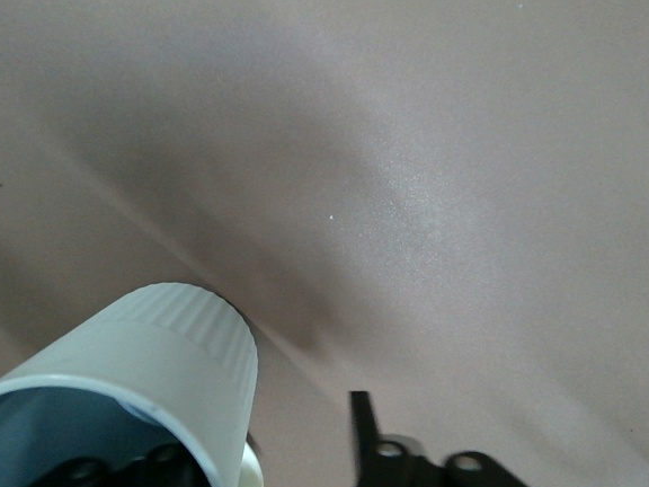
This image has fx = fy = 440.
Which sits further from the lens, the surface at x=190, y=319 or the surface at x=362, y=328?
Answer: surface at x=362, y=328
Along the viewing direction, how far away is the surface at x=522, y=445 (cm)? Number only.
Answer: 21.6
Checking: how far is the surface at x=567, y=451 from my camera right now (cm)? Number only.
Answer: 21.8
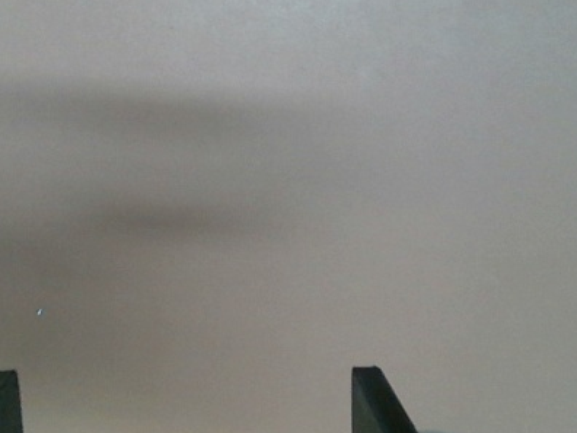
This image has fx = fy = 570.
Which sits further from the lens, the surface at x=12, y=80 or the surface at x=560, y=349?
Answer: surface at x=560, y=349
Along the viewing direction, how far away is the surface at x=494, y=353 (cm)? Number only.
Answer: 55.9
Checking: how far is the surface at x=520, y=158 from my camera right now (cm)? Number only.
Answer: 49.9
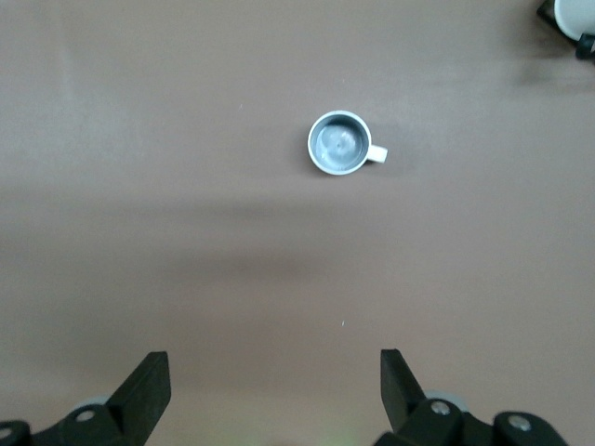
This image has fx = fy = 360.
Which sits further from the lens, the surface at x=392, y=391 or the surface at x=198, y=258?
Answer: surface at x=198, y=258
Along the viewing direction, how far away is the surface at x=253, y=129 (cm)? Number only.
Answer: 57.7
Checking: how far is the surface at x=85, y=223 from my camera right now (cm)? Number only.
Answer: 64.0
